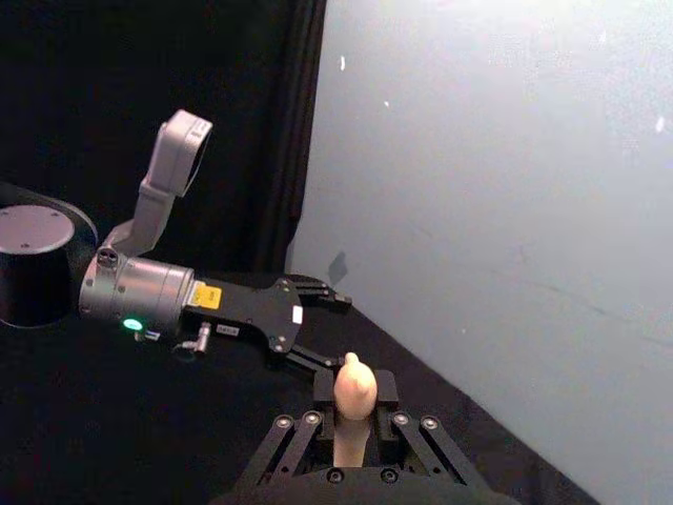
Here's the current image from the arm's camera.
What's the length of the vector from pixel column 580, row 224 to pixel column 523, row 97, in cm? approx. 17.2 cm
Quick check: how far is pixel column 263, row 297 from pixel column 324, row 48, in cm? approx. 74.0 cm
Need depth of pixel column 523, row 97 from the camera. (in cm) approx. 49.4 cm
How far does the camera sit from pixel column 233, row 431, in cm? approx. 39.5 cm
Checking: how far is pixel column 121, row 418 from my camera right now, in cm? approx. 38.2 cm
